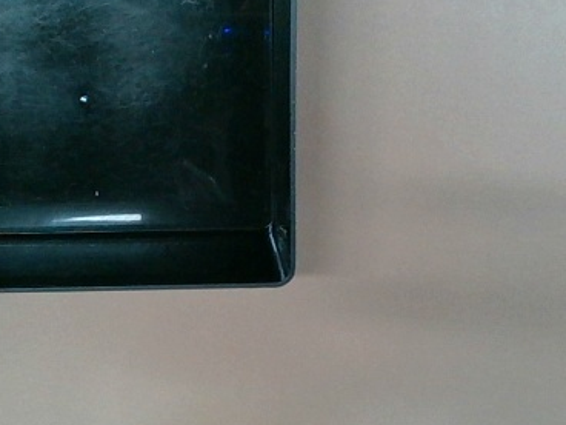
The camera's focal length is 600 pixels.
Measured in 3D, the distance from the spot at (x=416, y=264) to the spot at (x=452, y=147) is 4 inches.
The spot at (x=416, y=264) appears at a camera distance of 21 inches.
From the viewpoint of this photo, the spot at (x=242, y=396) is 22 inches away.
From the viewpoint of this photo, the spot at (x=114, y=87) is 19 inches away.
